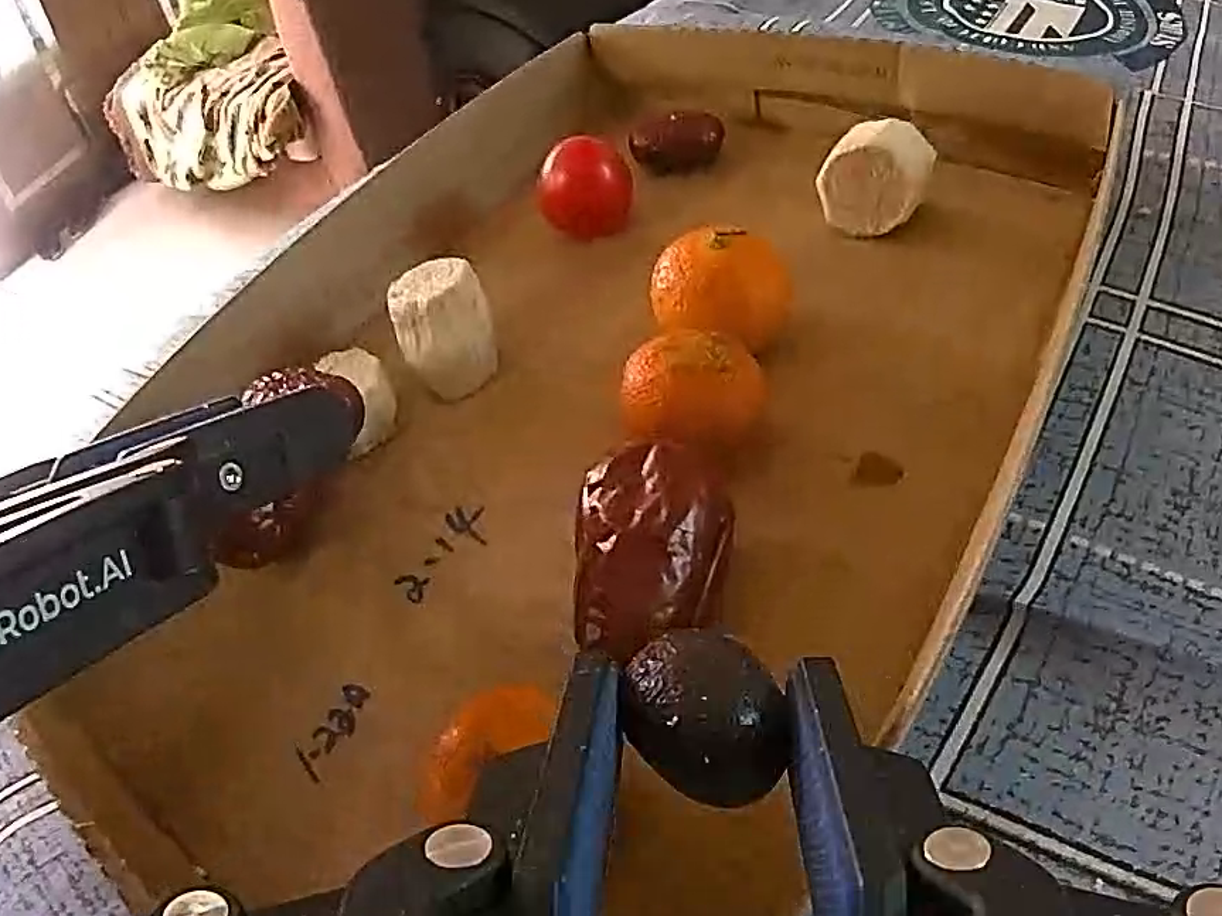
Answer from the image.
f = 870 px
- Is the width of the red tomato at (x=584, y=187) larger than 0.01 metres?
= yes
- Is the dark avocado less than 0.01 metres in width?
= no
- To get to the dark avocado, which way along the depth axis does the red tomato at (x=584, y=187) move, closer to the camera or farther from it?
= closer
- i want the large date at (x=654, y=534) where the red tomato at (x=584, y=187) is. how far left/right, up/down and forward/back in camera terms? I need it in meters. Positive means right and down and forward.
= (-0.026, -0.095, 0.092)
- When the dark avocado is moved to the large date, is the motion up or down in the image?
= up
